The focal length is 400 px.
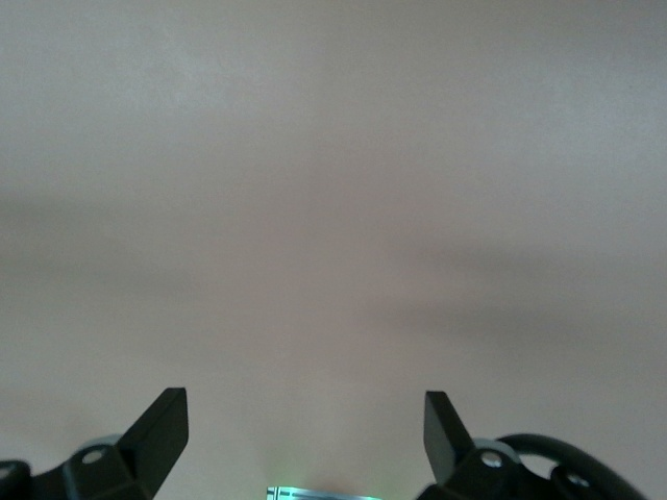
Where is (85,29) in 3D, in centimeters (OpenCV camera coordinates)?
(-31.0, -27.5, 49.5)

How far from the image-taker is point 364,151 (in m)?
0.521

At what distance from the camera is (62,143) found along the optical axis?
0.531 metres

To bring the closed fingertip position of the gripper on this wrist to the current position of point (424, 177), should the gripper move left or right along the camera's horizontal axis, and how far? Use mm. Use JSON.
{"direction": "right", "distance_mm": 126}

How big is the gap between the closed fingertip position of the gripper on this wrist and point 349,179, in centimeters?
39.9

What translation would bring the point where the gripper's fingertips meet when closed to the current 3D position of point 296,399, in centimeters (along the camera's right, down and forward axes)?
(-5.0, 16.7, 45.2)

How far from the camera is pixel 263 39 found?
0.492 m

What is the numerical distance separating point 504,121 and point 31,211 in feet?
2.126

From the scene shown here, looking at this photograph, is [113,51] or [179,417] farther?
[113,51]

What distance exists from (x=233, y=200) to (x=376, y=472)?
47.9 cm

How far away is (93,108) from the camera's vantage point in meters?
0.519

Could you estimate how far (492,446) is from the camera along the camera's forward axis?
151mm

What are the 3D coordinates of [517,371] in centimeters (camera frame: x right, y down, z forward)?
(26.6, 17.6, 58.9)

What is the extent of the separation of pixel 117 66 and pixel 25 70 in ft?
0.391

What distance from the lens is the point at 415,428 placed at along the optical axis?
61.9cm

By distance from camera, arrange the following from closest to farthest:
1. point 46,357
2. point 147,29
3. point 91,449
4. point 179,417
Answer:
point 91,449 < point 179,417 < point 147,29 < point 46,357

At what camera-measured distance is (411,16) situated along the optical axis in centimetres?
48.0

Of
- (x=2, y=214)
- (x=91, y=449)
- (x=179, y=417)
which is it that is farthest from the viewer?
(x=2, y=214)

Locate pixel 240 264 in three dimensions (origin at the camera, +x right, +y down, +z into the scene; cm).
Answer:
(-13.4, 1.7, 56.5)

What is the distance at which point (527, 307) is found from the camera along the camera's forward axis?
1.854 ft

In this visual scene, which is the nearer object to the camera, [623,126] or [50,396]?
[623,126]

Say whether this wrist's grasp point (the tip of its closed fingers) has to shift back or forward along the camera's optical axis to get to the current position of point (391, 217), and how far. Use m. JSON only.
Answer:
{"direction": "forward", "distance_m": 0.377}

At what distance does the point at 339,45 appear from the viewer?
0.491 m

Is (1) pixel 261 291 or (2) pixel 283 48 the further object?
(1) pixel 261 291

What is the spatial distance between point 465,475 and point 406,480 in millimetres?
630

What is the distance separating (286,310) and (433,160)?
28.9cm

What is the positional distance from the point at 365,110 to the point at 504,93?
17.5 cm
